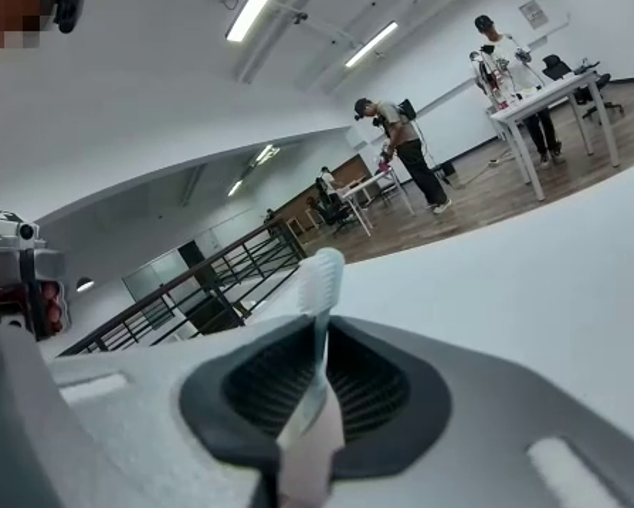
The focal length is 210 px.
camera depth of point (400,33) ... 275 centimetres
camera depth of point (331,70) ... 348 centimetres
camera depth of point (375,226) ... 347 centimetres
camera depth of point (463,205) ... 212 centimetres
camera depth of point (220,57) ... 210 centimetres
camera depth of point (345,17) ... 219 centimetres
